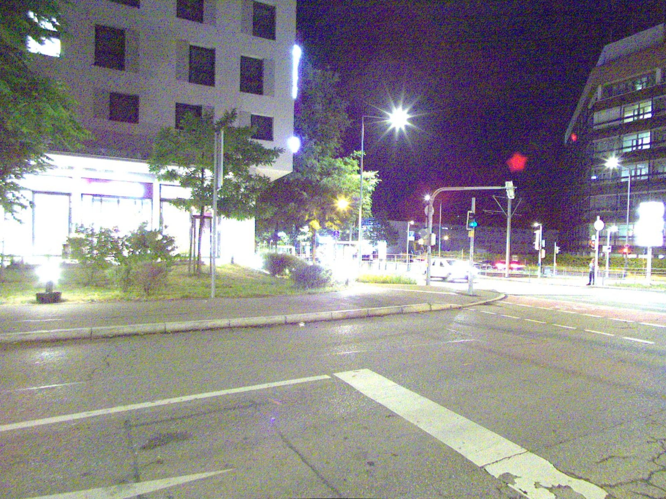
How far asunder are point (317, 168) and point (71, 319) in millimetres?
30051

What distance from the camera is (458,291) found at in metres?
14.4

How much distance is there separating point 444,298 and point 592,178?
188 feet

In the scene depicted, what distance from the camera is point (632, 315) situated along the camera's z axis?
10038 mm

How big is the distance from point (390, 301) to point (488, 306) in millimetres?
3111

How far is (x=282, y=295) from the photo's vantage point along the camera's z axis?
1004 centimetres

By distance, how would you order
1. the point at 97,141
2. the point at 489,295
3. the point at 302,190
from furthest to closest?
1. the point at 302,190
2. the point at 97,141
3. the point at 489,295

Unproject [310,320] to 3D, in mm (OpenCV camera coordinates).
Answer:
(-446, 1362, 8153)

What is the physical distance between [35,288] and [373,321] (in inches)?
300

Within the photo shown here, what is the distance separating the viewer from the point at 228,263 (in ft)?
56.2

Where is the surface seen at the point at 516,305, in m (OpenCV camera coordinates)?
(5.14, 1.51, 11.35)

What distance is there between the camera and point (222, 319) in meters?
7.33

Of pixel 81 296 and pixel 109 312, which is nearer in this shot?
pixel 109 312

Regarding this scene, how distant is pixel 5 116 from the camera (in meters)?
7.37

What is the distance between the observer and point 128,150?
16526 millimetres

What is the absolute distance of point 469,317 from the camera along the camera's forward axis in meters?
9.06

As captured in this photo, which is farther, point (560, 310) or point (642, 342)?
point (560, 310)

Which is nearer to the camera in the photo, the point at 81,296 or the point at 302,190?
the point at 81,296

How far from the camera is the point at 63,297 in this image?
27.5 feet

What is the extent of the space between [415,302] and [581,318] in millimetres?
3776

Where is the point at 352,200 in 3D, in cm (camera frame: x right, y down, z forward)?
(149, -352, 3064)

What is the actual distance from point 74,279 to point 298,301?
635 centimetres

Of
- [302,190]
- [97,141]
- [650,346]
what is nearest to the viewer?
[650,346]
